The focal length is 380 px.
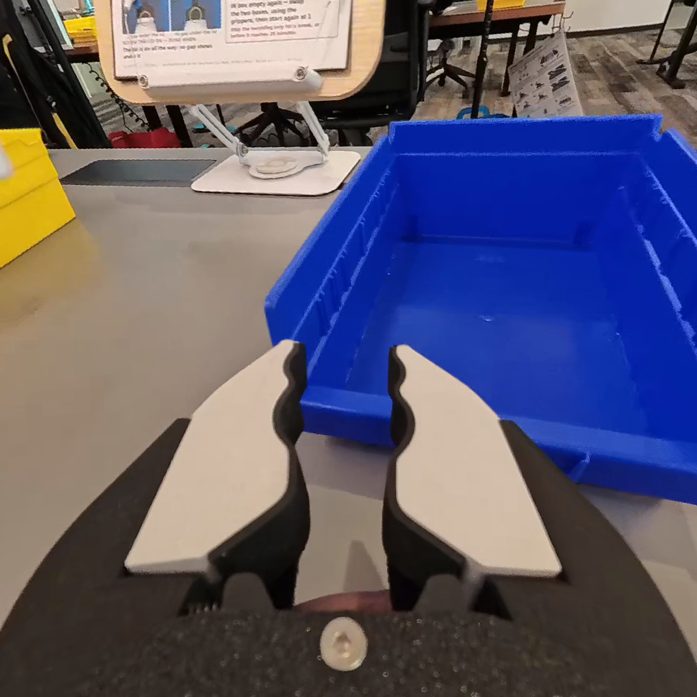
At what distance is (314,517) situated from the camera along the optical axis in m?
0.198

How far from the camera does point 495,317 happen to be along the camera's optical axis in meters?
0.308

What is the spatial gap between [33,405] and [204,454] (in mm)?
284

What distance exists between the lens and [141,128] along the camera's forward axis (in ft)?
10.762

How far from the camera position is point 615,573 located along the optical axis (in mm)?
58

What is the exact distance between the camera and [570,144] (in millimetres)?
337

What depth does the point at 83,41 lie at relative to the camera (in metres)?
2.562

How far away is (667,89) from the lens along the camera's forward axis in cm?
320.6

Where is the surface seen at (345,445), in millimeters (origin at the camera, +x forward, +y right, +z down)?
(231, -2, 62)

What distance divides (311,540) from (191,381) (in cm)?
15.5

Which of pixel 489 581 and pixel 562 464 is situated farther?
pixel 562 464

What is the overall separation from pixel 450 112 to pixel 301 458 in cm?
374.8

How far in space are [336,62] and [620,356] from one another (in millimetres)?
391

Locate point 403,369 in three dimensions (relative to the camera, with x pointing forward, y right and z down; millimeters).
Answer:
(111, 16, 7)

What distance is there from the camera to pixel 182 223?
1.644 ft

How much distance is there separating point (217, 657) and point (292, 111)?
3.492 metres

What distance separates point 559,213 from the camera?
367 mm

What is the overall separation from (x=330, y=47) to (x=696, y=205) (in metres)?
0.368

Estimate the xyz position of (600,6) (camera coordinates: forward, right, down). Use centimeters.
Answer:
(469.9, 284.4, -381.0)

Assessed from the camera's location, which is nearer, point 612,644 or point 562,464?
point 612,644
